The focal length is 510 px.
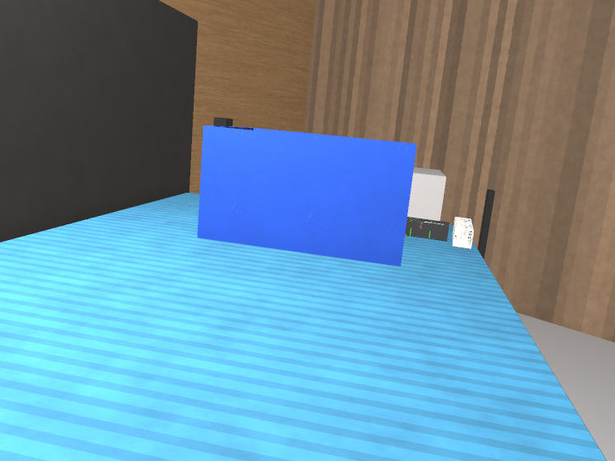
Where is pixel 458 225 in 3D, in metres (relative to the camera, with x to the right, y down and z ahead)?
(0.352, -0.012, 1.198)

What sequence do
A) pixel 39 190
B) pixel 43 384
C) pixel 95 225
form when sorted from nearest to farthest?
pixel 43 384, pixel 39 190, pixel 95 225

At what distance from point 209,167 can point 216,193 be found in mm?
53

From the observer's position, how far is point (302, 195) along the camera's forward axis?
3.146ft

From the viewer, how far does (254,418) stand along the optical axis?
0.423m

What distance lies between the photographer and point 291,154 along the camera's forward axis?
0.949 m

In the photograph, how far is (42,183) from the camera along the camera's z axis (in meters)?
0.936

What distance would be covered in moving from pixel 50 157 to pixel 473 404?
84.0 centimetres

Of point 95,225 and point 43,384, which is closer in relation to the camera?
point 43,384

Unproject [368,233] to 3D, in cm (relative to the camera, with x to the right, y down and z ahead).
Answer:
(11.3, 0.6, 94.8)

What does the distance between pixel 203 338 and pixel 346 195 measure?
1.510ft

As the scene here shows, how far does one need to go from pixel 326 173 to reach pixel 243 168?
160 mm

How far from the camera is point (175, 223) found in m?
1.125

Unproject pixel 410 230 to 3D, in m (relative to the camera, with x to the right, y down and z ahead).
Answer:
(0.247, 0.000, 1.235)

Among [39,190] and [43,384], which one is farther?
[39,190]

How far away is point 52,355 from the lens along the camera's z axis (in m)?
0.493

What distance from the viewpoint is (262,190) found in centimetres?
97.3

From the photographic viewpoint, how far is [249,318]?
2.074 ft

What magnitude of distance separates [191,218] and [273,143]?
13.93 inches

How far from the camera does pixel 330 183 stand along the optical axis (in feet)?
3.099

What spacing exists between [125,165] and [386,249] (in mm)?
659

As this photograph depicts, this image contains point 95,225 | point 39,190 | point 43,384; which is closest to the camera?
point 43,384
